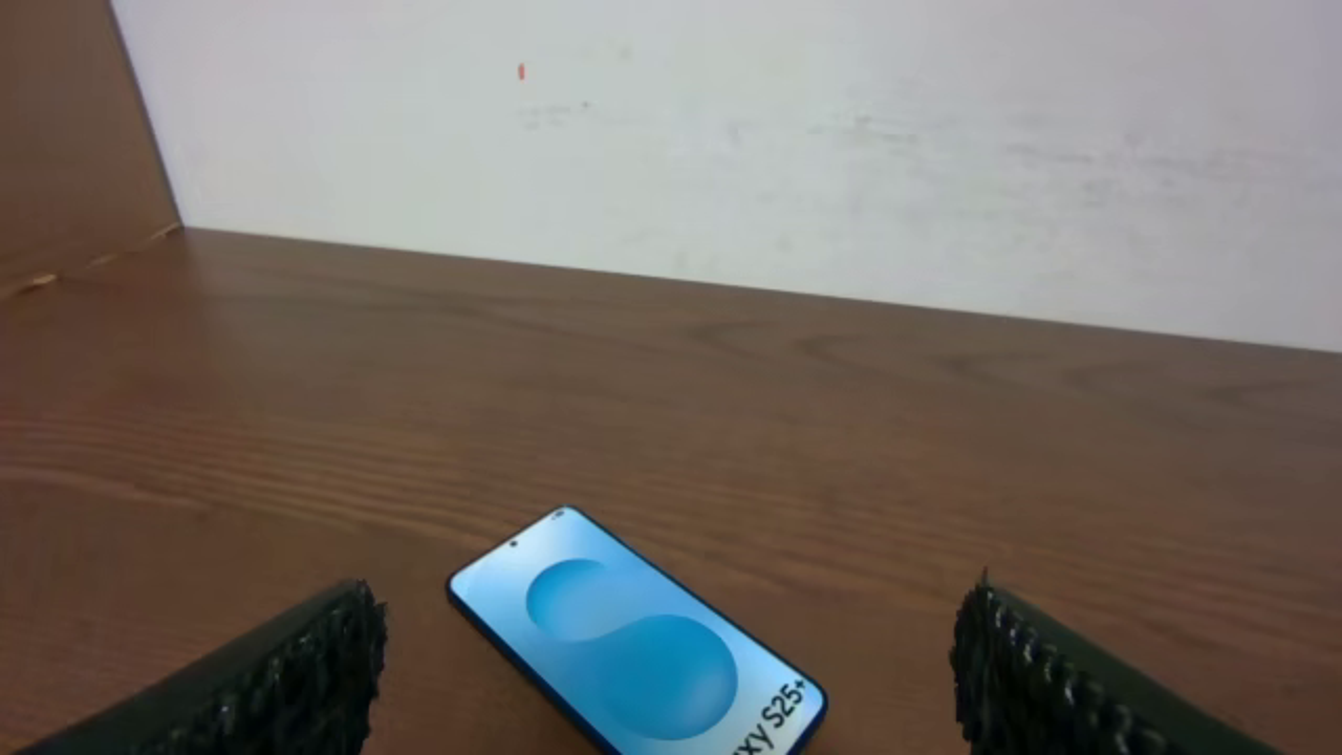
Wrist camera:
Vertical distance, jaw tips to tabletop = 171 mm
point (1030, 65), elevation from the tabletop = 202 mm
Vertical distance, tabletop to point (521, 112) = 135 mm
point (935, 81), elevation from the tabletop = 186 mm
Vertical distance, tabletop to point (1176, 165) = 141 mm
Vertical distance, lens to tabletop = 250 mm
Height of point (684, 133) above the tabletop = 130 mm
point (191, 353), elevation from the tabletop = 0 mm
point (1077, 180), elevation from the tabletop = 122 mm
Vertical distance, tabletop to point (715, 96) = 160 mm
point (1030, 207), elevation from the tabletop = 98 mm
